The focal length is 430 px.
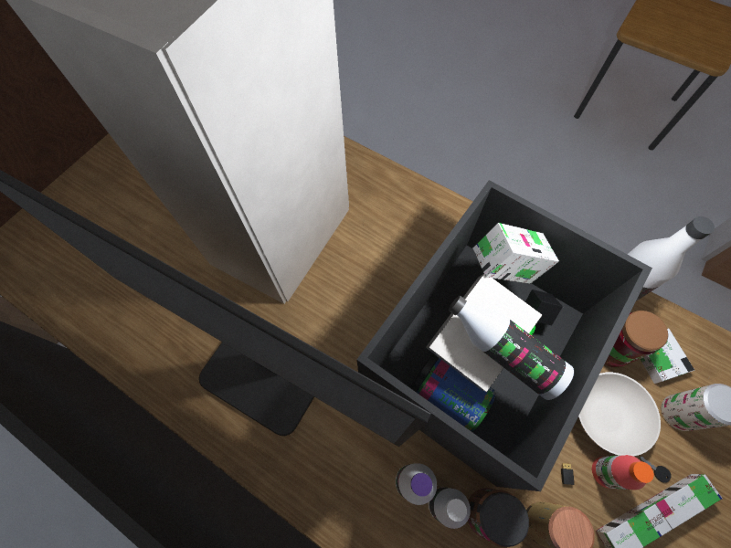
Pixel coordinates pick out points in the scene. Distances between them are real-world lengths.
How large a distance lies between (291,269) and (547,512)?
1.962 ft

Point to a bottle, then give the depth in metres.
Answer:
[416, 483], 0.617 metres

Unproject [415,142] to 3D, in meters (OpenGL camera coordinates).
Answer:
(0.246, 0.653, -2.144)

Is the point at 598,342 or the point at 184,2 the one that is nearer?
the point at 184,2

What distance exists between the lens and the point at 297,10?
0.508m

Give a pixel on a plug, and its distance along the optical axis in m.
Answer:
(567, 474), 0.767 m

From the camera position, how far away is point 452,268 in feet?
3.099

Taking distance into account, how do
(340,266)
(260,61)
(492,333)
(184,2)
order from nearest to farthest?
(184,2), (260,61), (492,333), (340,266)

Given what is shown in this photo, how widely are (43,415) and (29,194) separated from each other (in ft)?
1.612

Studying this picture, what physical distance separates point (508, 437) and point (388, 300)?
1.134ft

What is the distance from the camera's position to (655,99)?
7.372 ft

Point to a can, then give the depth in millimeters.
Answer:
[699,408], 722 millimeters

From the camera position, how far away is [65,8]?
39.3 centimetres

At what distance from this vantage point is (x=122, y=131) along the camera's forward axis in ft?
1.827

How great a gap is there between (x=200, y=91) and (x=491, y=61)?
92.10 inches

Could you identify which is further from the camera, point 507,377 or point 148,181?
point 507,377

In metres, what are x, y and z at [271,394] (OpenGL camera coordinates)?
(-0.179, -0.230, -0.830)

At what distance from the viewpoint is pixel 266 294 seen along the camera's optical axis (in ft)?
3.038

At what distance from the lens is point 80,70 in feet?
1.538

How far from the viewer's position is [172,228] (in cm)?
99.6
